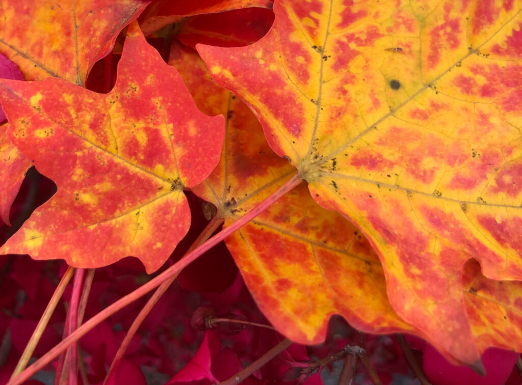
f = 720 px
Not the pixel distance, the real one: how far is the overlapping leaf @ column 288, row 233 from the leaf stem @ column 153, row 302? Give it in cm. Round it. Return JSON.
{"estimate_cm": 4}
